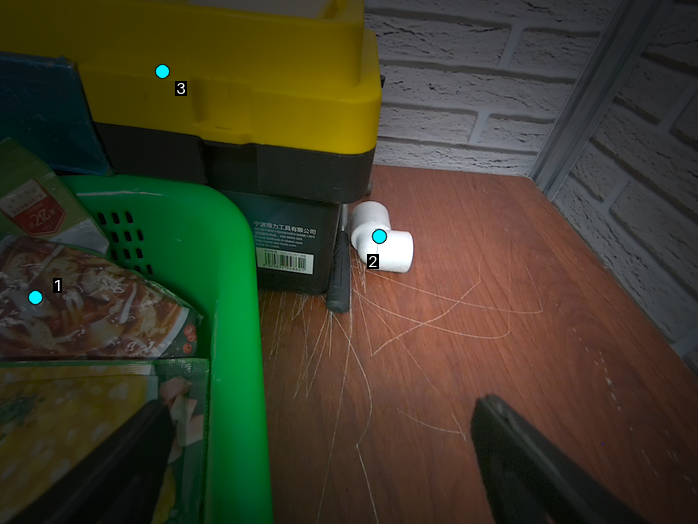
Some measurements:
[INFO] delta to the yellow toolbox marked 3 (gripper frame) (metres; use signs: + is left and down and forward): +0.076, -0.087, +0.095
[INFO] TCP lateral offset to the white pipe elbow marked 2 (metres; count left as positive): -0.043
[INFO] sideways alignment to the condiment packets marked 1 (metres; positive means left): +0.148
